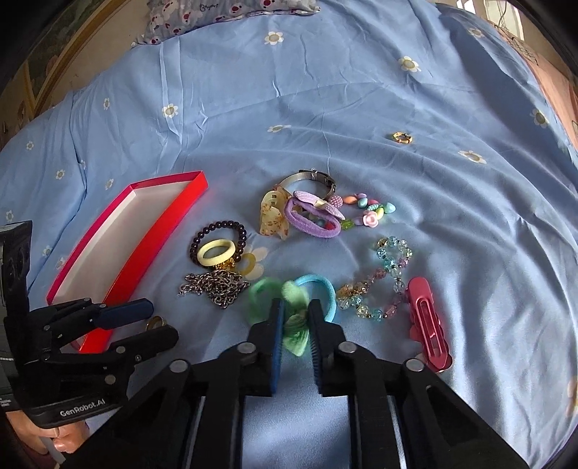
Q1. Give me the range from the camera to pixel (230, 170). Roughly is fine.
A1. 306 millimeters

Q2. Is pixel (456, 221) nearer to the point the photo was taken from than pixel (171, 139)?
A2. yes

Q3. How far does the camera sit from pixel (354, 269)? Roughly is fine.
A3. 151 millimeters

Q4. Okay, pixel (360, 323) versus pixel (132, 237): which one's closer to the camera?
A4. pixel (360, 323)

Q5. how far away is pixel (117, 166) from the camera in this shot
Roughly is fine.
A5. 515 millimeters

